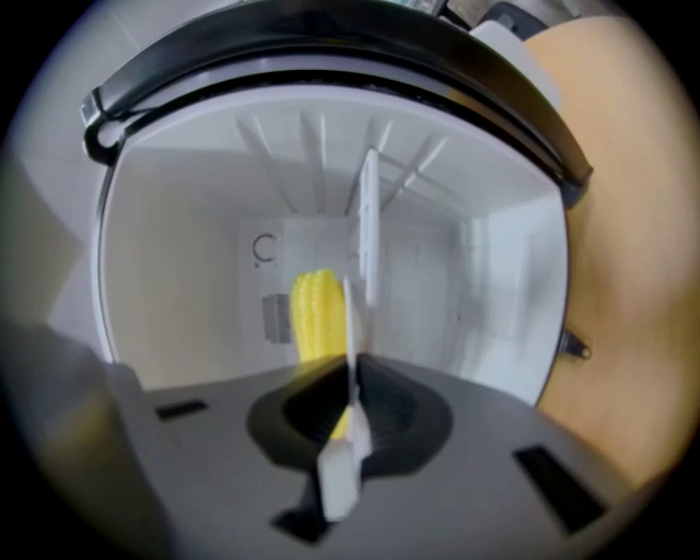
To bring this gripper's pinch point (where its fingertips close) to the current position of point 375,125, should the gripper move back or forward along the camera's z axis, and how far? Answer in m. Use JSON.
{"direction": "back", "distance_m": 0.029}

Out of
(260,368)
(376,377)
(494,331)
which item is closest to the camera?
(376,377)

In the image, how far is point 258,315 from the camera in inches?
9.65

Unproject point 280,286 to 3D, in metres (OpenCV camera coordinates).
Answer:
(-0.114, 0.017, 0.249)

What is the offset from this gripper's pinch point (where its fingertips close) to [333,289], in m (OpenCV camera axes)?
(-0.008, -0.043, 0.016)

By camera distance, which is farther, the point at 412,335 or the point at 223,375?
the point at 412,335

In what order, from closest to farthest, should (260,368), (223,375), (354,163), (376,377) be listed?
(376,377)
(354,163)
(223,375)
(260,368)

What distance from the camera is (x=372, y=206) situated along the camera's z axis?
116mm

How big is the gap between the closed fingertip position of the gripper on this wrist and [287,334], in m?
0.18

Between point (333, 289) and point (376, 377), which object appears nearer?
point (376, 377)

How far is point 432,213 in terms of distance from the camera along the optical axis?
0.22m

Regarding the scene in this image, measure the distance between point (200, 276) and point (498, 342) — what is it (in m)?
0.40

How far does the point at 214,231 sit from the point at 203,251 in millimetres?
33

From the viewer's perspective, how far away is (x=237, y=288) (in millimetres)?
229

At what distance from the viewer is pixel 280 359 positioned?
0.835 feet

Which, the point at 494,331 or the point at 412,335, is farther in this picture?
the point at 412,335

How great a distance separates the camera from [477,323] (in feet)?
0.74

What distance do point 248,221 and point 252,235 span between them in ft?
0.08

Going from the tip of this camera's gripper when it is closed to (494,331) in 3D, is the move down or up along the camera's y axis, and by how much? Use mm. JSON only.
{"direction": "down", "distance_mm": 31}

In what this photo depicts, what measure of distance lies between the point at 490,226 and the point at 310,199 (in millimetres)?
253

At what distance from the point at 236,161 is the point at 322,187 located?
0.270 ft

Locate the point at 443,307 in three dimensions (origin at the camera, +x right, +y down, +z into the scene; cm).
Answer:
(17.6, 6.3, 29.1)

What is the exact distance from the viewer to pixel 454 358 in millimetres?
268

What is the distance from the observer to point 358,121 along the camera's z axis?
7.5 cm

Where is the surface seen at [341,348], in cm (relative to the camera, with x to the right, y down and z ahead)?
(-0.8, 5.4, 11.6)

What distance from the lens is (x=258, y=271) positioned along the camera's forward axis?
9.52 inches

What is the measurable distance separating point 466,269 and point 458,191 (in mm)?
149
